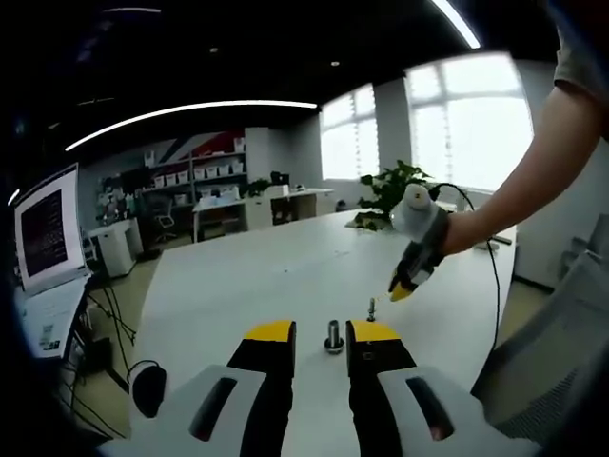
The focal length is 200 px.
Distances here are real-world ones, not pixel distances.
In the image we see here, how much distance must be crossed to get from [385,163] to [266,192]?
2.01 m

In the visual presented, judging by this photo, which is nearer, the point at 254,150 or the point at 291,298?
the point at 291,298

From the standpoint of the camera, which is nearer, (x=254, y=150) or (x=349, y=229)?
(x=349, y=229)

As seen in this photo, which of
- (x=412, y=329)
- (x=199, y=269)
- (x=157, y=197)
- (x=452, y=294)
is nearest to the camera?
(x=412, y=329)

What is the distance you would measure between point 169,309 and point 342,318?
1.516 feet

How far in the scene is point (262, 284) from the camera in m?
0.57

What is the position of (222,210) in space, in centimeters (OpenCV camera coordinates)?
(-233.9, -53.5, 451.7)

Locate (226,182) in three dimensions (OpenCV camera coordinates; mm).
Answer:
(-2491, -1381, 5003)

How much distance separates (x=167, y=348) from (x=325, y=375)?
0.33 m

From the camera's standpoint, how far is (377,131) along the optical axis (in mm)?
3008

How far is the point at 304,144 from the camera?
521.4 centimetres

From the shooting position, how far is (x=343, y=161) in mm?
4059

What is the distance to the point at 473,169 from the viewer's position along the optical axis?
184.9cm

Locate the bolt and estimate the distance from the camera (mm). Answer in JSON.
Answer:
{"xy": [333, 335], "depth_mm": 306}

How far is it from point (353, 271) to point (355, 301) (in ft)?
0.52

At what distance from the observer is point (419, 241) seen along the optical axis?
0.862 feet

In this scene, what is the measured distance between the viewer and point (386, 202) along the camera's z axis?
3.162ft

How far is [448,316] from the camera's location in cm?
35.6
